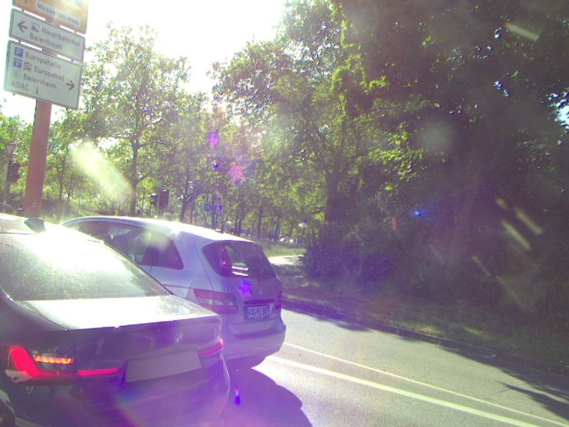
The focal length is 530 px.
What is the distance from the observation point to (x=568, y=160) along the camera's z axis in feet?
49.9

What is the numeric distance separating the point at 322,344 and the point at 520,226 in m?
9.50

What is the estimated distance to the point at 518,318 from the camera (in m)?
12.7

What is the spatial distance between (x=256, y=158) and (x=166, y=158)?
5677 mm

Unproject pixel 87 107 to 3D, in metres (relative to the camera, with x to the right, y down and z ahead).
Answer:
(-12.62, -6.57, 32.88)

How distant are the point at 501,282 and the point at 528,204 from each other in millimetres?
5068

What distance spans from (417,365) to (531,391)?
1.54 meters

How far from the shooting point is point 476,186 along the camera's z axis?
13.6 meters

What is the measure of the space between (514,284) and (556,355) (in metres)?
3.18

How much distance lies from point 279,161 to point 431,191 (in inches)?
656

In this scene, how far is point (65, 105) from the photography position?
515 inches

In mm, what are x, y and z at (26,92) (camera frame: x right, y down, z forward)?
(-6229, -2811, 12228)

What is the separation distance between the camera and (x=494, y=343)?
430 inches

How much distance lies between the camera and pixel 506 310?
42.1 ft

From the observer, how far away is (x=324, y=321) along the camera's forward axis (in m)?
12.0

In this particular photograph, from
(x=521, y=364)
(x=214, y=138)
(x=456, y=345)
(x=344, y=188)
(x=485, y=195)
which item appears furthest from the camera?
(x=344, y=188)

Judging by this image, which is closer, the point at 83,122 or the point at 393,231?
the point at 393,231

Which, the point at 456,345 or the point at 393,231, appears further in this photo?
the point at 393,231

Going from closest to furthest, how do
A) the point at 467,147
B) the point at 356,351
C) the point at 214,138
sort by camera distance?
the point at 356,351, the point at 467,147, the point at 214,138

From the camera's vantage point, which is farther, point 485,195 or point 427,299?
point 485,195

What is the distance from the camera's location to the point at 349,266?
1696 centimetres

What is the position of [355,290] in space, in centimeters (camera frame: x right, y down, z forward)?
(204, 218, 1570)

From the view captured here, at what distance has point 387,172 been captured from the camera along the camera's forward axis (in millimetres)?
14558
